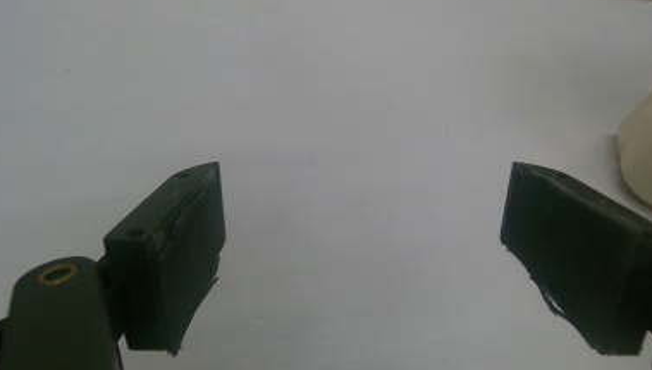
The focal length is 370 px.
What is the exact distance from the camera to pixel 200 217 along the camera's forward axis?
84mm

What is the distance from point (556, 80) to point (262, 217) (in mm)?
265

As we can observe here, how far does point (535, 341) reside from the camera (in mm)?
153

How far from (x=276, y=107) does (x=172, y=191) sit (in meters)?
0.132

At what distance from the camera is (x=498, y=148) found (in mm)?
225

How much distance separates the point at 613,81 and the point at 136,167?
1.198 feet

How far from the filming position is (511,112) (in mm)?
251

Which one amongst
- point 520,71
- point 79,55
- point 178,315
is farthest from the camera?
point 520,71

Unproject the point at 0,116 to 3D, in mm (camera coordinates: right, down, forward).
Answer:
(-149, -32, 168)

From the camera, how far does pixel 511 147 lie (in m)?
0.228

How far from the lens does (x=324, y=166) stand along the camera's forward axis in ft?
0.618

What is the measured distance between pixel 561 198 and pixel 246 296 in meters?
0.108

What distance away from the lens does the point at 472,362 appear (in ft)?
0.468

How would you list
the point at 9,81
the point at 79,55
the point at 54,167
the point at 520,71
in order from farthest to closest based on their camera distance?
the point at 520,71
the point at 79,55
the point at 9,81
the point at 54,167

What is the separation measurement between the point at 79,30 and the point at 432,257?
0.233 metres

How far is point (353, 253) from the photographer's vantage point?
161mm

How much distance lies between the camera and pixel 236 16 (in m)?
0.256

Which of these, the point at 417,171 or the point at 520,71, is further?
the point at 520,71

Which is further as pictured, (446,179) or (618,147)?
(618,147)

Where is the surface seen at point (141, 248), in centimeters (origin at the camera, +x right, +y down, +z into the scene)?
(-3.2, 1.1, 6.5)

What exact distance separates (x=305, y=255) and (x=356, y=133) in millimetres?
81

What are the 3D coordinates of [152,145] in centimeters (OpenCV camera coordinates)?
(-8.2, -1.9, 17.5)

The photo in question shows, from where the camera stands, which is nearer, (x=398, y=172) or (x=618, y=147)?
(x=398, y=172)
